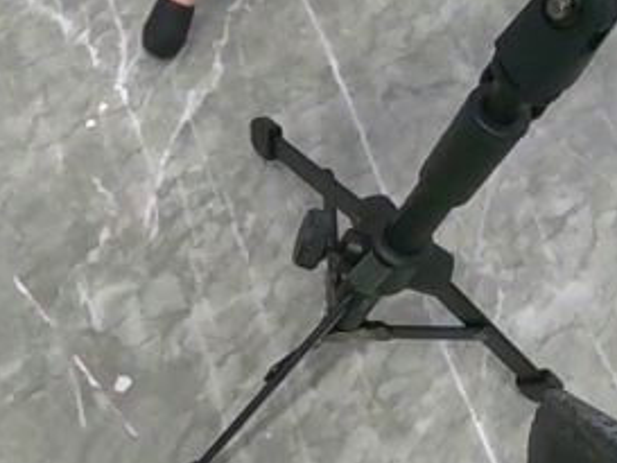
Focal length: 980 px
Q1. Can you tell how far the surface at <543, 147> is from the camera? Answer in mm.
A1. ~500mm

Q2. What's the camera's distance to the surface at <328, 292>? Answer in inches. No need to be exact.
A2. ~16in

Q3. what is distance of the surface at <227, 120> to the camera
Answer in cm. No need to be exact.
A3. ~45cm

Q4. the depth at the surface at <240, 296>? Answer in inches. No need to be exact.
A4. ~16in

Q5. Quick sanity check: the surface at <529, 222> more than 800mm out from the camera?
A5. no

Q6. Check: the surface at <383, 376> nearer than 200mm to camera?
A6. no

